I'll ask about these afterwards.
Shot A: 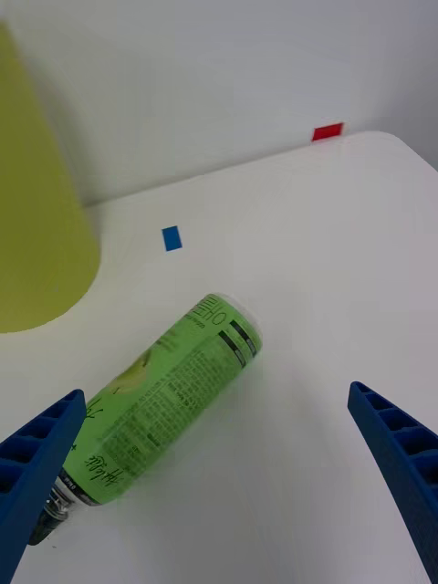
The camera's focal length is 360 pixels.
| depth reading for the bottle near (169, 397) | 0.244 m. |
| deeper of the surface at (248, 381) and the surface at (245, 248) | The surface at (245, 248). |
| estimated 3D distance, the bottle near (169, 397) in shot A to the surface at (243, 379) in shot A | 0.082 m. |
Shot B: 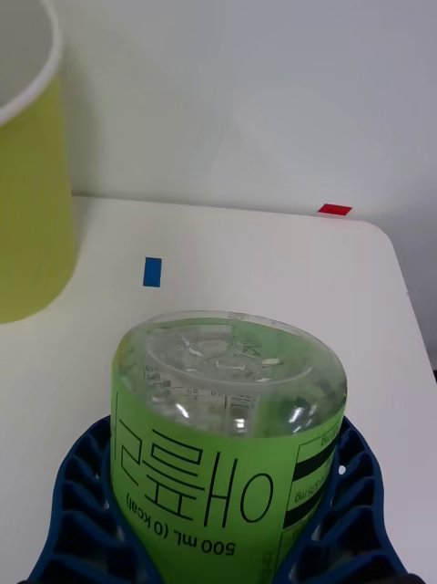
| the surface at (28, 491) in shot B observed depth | 0.294 m. |
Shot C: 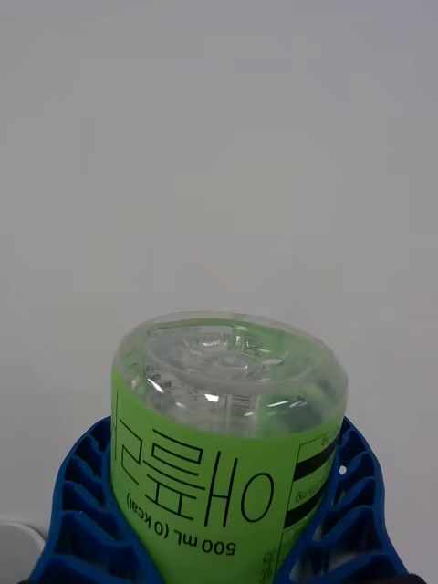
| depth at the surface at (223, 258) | 0.334 m. |
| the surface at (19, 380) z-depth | 0.367 m. |
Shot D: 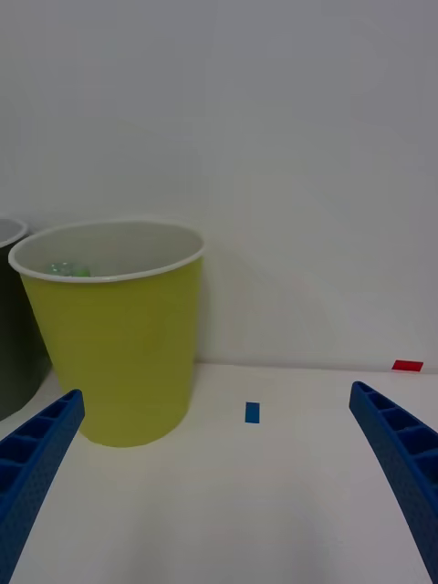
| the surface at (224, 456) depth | 0.416 m. |
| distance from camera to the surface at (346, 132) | 0.420 m. |
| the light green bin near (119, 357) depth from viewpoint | 0.355 m. |
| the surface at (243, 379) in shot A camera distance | 0.305 m. |
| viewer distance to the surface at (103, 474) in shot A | 0.223 m. |
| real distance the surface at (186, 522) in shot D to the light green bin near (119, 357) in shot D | 0.173 m. |
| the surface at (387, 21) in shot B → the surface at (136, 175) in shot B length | 0.281 m. |
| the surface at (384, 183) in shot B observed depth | 0.456 m. |
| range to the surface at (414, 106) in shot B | 0.356 m. |
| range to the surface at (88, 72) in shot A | 0.359 m. |
